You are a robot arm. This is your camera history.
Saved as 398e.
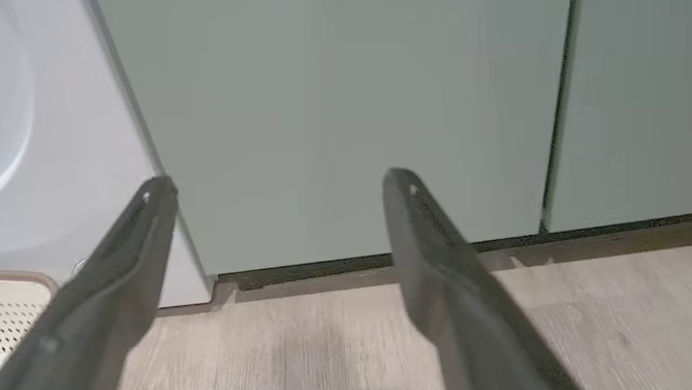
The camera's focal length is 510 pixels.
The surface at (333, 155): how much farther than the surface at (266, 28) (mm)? 106 mm
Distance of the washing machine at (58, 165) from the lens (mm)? 505 mm
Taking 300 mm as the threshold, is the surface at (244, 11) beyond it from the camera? yes
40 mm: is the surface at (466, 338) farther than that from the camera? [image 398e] yes
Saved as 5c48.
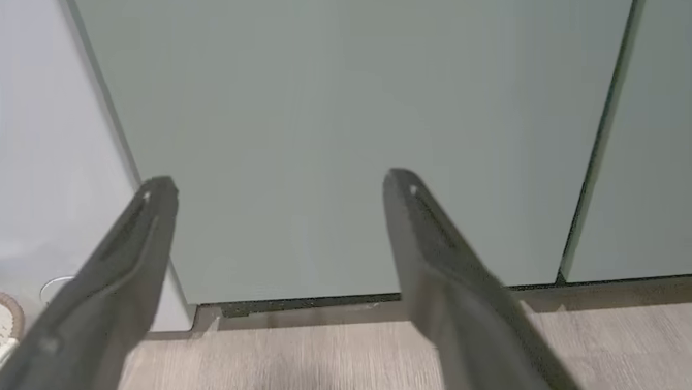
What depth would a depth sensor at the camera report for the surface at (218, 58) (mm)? 378 mm
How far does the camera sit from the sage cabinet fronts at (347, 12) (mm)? 364 mm
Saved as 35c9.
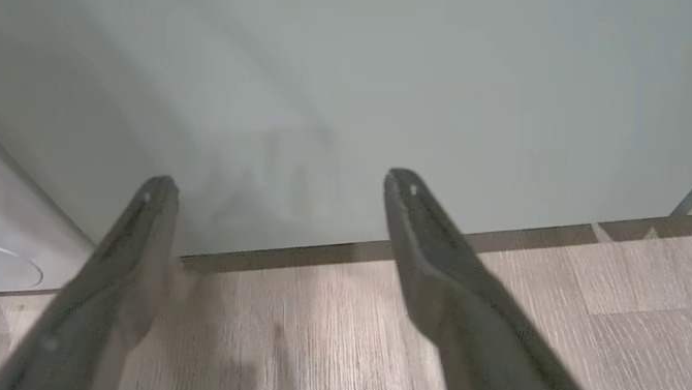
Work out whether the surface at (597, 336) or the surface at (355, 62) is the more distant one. the surface at (597, 336)
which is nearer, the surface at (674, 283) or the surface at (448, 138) the surface at (448, 138)
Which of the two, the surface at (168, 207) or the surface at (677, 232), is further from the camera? the surface at (677, 232)
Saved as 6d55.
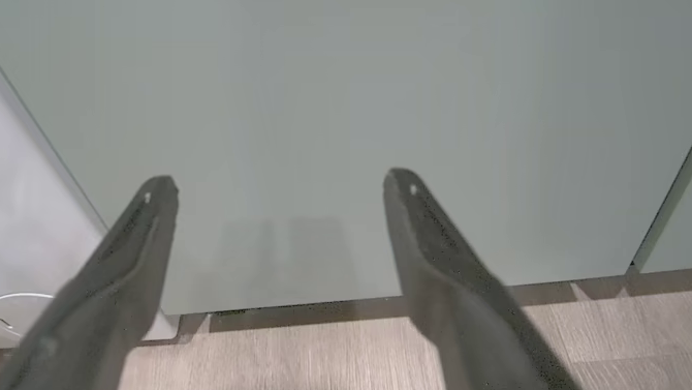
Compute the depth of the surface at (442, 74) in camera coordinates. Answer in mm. 290 mm
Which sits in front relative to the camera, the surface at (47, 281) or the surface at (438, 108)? the surface at (438, 108)
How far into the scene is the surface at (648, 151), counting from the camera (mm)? 364 mm
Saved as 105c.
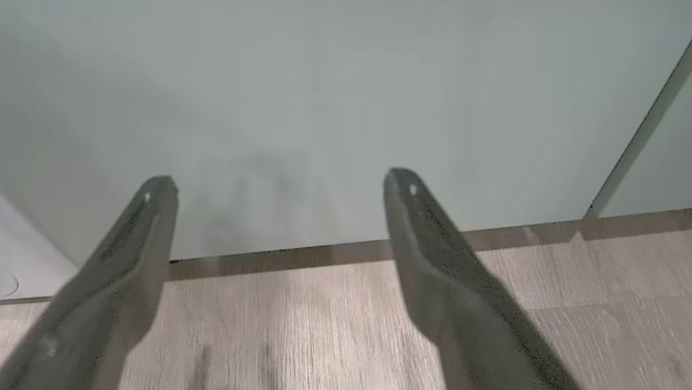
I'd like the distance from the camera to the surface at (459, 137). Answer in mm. 327 mm
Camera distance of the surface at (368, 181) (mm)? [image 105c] 354 mm
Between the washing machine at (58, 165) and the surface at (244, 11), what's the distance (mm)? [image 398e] 270 mm
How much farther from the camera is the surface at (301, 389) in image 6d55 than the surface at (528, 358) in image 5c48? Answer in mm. 448 mm
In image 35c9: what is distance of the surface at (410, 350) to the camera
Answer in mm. 435 mm
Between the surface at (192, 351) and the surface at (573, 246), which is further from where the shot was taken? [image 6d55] the surface at (192, 351)
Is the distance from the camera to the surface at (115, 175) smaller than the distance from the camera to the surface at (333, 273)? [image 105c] yes
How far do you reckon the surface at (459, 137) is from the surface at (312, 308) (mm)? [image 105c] 238 mm
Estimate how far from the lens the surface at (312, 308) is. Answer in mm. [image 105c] 489 mm
